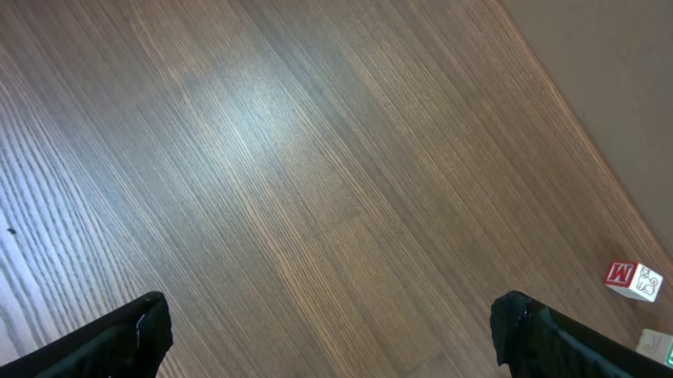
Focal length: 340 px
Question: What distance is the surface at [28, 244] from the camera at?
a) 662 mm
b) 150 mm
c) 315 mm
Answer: c

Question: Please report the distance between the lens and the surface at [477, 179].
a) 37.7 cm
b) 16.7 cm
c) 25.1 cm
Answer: a

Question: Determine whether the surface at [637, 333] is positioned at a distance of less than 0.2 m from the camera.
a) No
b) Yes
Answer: a

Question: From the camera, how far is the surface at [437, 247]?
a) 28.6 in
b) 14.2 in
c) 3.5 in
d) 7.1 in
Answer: b

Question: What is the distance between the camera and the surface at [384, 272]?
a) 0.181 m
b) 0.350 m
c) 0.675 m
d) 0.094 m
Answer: b

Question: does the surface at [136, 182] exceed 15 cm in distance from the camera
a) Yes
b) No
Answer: a

